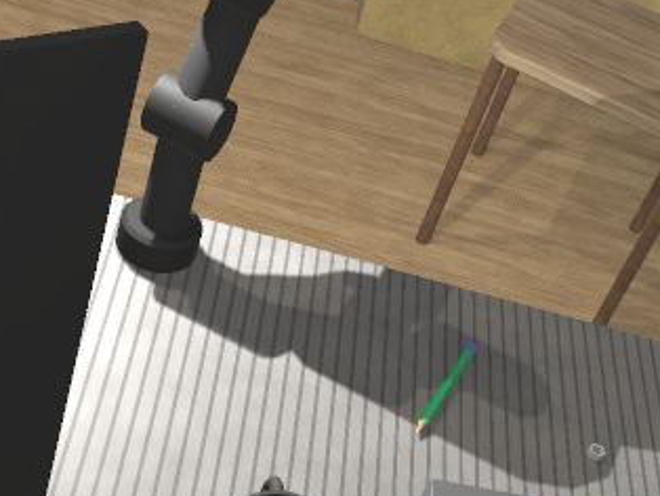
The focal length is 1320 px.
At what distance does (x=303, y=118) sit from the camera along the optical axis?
2783 mm

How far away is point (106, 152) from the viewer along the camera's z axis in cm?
53.9

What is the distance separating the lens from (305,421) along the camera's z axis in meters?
1.055

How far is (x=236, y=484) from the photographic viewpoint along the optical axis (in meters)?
0.986

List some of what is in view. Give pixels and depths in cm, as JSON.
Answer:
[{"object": "pencil", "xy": [446, 387], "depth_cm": 111.7}]

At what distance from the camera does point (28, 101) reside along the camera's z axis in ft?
1.621

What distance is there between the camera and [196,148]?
1053 mm
